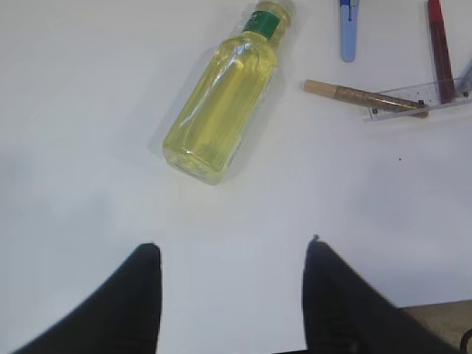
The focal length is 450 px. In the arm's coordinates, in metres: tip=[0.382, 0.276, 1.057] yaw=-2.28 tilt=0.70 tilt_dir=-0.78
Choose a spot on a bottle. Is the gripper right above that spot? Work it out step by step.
Bottle: at (226, 92)
Where the gripper would land: (207, 298)
Gap right in the picture ≈ 0.012 m
Gap up in the picture ≈ 0.176 m
Picture right, in the arm's axes = (cos(yaw), sin(yaw)) = (cos(-2.28), sin(-2.28)) = (-0.651, -0.759)
Picture up, in the arm's axes = (-sin(yaw), cos(yaw)) = (0.759, -0.651)
Move = gap right · picture right + gap up · picture up = 0.012 · (-0.651, -0.759) + 0.176 · (0.759, -0.651) = (0.126, -0.124) m
Goal = tip + move = (0.382, 0.276) + (0.126, -0.124) = (0.508, 0.152) m
Length of the move = √(0.126² + (-0.124)²) = 0.177 m
Lined up (within 0.02 m)? 0.177 ≥ 0.02, so no
